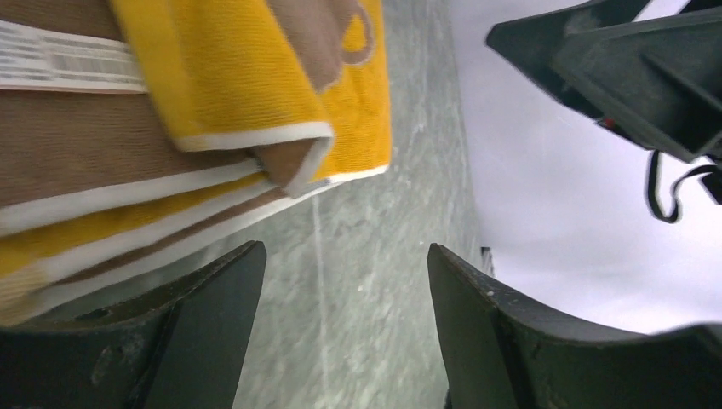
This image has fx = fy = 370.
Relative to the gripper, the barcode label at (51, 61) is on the left.
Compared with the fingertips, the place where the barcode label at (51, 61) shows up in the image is higher.
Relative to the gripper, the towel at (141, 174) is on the left.
